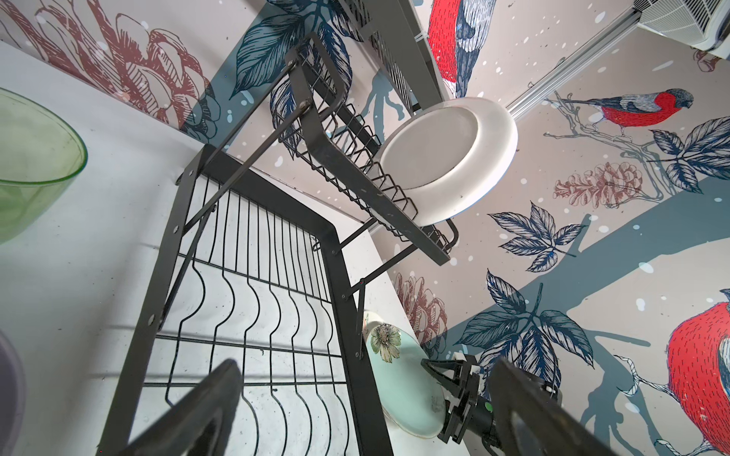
farther from camera (the spot at pixel (593, 312) vs the spot at pixel (363, 292)): The spot at pixel (593, 312)
farther from camera (the spot at pixel (540, 303) vs the spot at pixel (223, 314)): The spot at pixel (540, 303)
farther from camera (the spot at pixel (197, 95) vs the spot at pixel (556, 127)): The spot at pixel (556, 127)
distance from camera to the spot at pixel (73, 317): 21.4 cm
Distance (the spot at pixel (363, 292), the spot at pixel (223, 314)): 21.3 cm
the spot at pixel (593, 312) ↔ the spot at pixel (197, 95) distance: 93.1 cm
